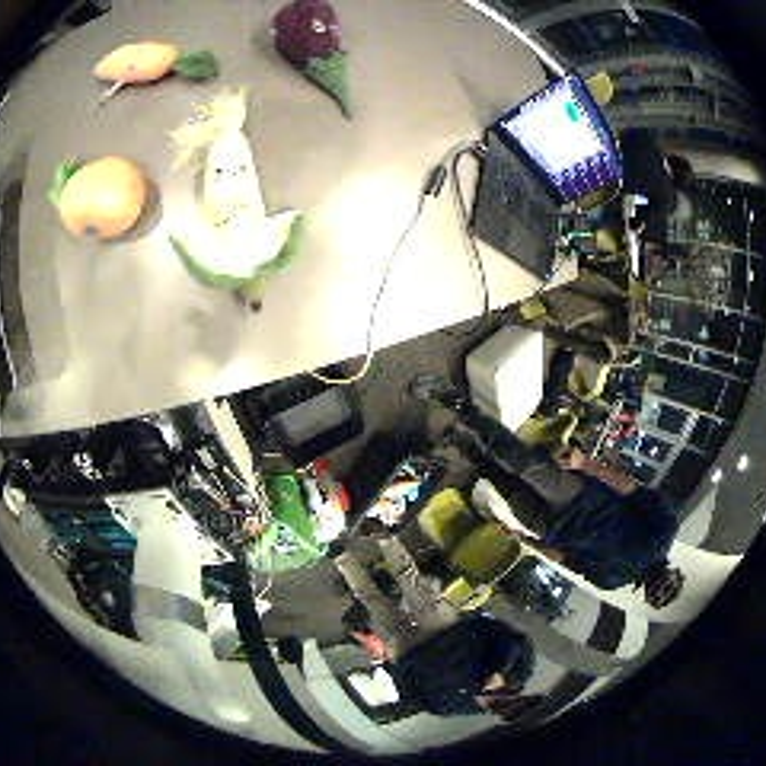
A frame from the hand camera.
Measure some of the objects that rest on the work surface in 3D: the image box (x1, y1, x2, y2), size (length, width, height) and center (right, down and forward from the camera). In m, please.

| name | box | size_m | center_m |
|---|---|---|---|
| plush banana toy | [172, 89, 303, 310] | [0.288, 0.132, 0.055] | [-0.177, -0.203, 0.151] |

